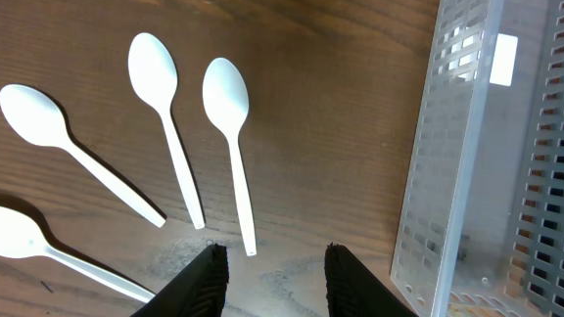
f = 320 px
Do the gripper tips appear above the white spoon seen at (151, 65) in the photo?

No.

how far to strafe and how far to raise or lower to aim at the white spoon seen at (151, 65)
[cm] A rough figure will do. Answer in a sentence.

Translate 10 cm to the left and 2 cm up.

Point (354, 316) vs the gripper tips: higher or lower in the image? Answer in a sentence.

Point (354, 316) is lower in the image.

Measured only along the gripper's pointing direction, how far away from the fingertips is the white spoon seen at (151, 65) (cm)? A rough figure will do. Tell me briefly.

Looks like 20 cm.

